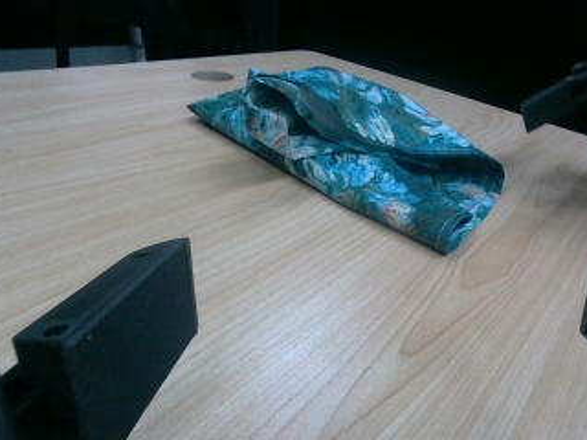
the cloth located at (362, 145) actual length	17.9 cm
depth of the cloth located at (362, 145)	28.0 cm
